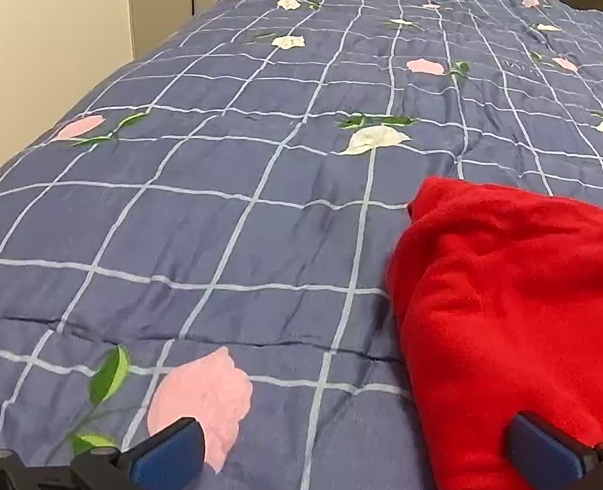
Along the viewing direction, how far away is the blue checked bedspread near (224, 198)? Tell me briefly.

Looks like 0.270 metres.

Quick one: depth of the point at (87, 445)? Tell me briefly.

Somewhere near 0.154 metres.

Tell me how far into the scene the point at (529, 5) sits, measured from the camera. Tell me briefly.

The camera is 0.894 metres from the point at (529, 5).

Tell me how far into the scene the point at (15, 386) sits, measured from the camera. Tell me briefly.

It's 0.173 metres away.

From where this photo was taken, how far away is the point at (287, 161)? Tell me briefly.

0.305 metres from the camera.

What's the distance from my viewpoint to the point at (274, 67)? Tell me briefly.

About 0.455 metres from the camera.

